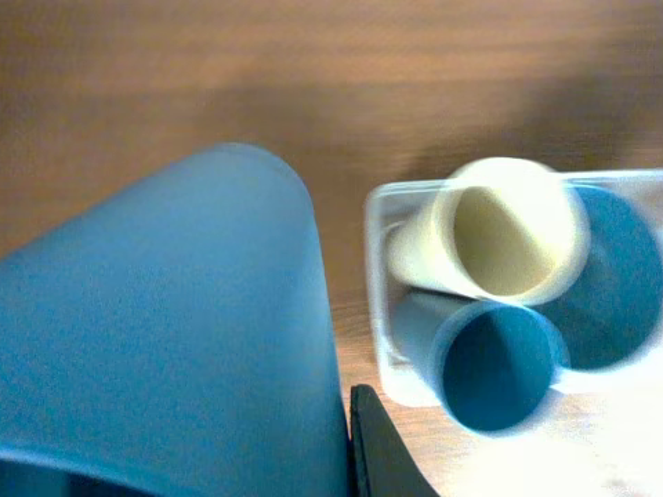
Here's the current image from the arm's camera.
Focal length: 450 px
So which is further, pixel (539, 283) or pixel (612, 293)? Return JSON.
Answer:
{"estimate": "pixel (612, 293)"}
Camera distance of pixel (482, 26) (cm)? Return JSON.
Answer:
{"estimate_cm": 51.3}
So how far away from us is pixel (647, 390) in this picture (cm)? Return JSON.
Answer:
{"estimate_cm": 47.7}
